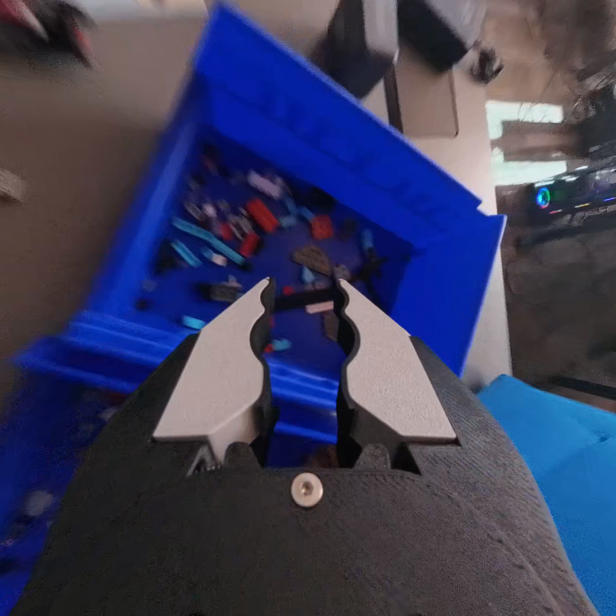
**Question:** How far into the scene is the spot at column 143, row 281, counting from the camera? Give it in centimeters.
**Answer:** Depth: 22.6 centimeters.

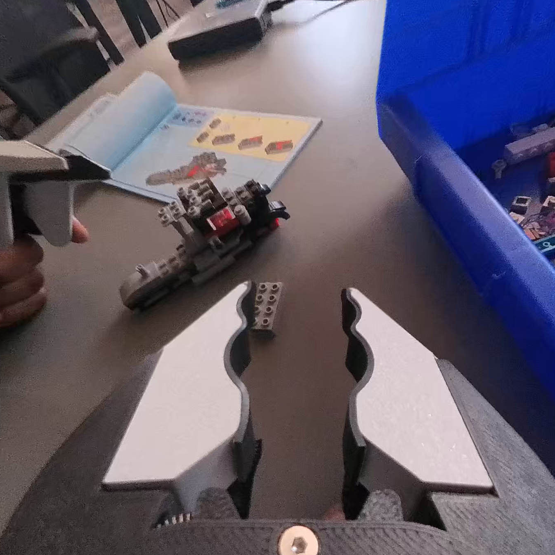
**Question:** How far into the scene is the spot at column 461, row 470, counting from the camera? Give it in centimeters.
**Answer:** Depth: 5.9 centimeters.

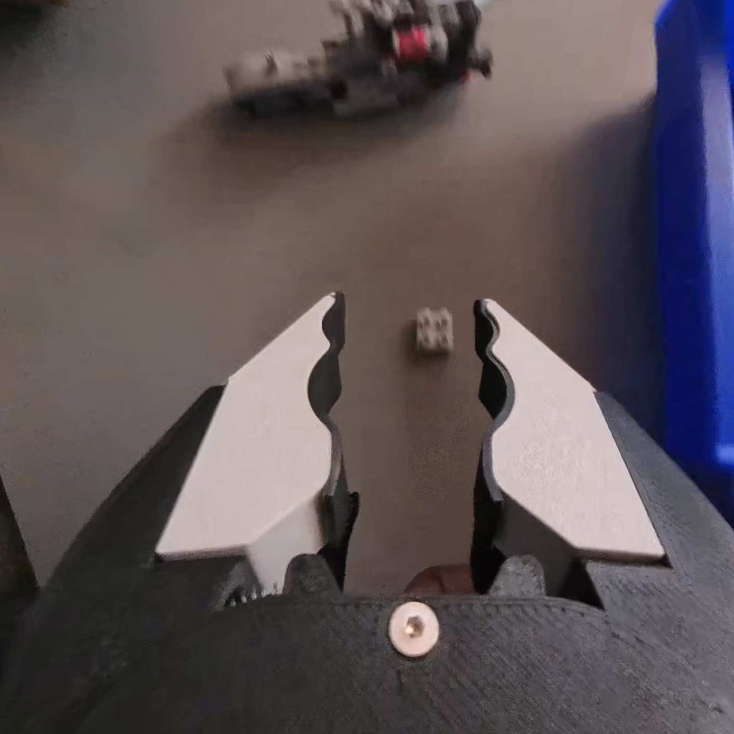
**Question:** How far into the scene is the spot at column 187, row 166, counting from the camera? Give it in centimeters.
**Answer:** Depth: 21.8 centimeters.

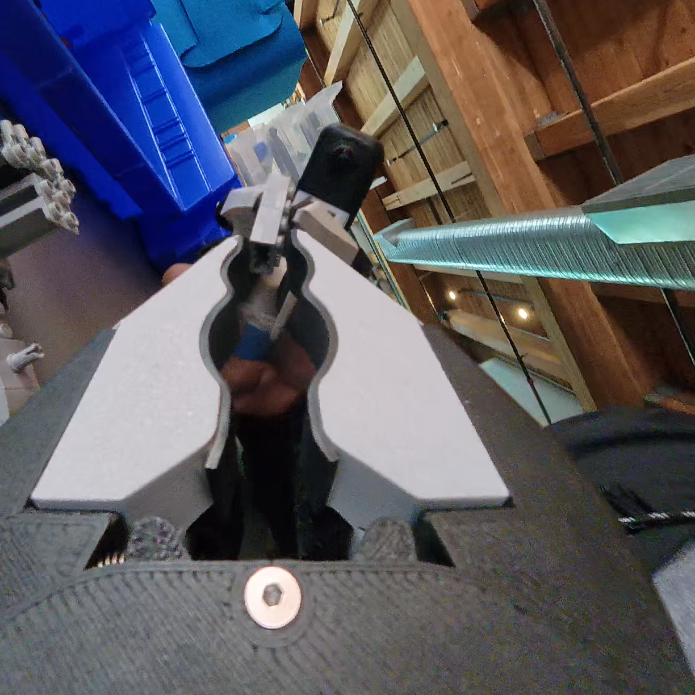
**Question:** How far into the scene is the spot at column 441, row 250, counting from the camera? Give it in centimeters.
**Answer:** Depth: 499.5 centimeters.

